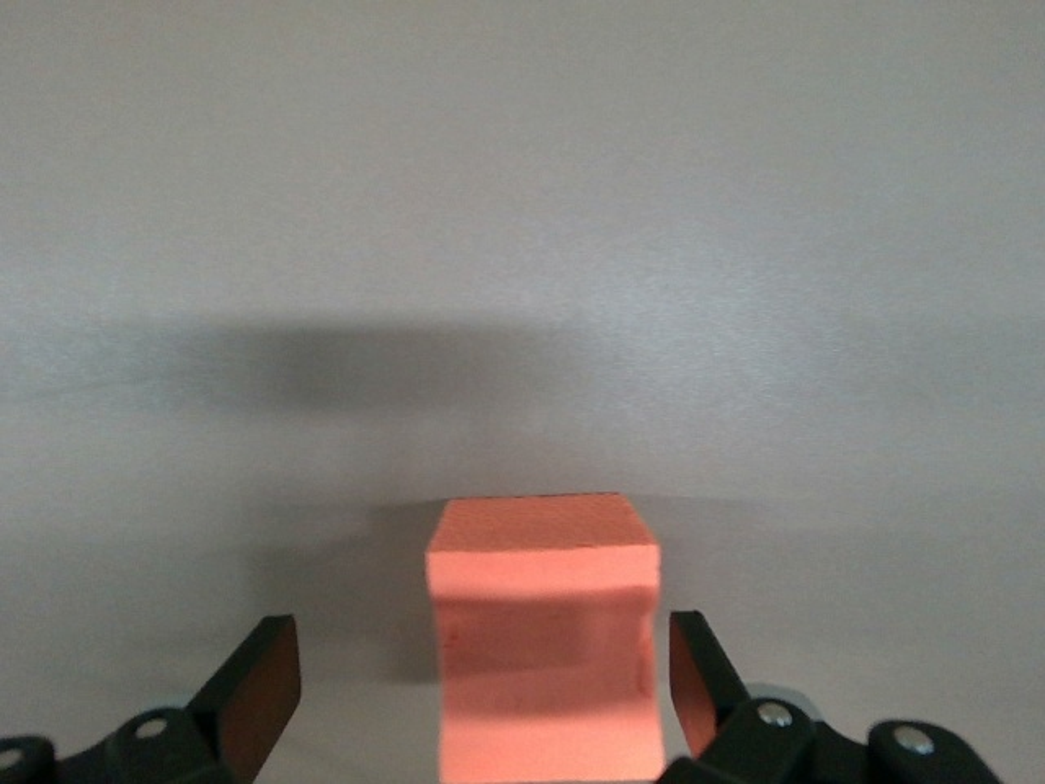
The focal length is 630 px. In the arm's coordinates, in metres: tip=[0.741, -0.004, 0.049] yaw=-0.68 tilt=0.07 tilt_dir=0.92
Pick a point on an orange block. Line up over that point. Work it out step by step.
Orange block: pixel (544, 637)
Where the gripper would land: (484, 624)
Error right in the image: about 0.015 m
Error up in the image: about -0.003 m
Image right, in the arm's axes = (cos(yaw), sin(yaw)) = (cos(-0.68), sin(-0.68)) = (0.778, -0.629)
Image up, in the arm's axes = (-sin(yaw), cos(yaw)) = (0.629, 0.778)
Move = error right * image right + error up * image up = 0.015 * (0.778, -0.629) + (-0.003) * (0.629, 0.778) = (0.010, -0.012) m
Target = tip + move = (0.741, -0.004) + (0.010, -0.012) = (0.751, -0.016) m
Distance to move = sqrt(0.010^2 + (-0.012)^2) = 0.016 m
Lined up to begin with (within 0.02 m)? 0.016 < 0.02, so yes
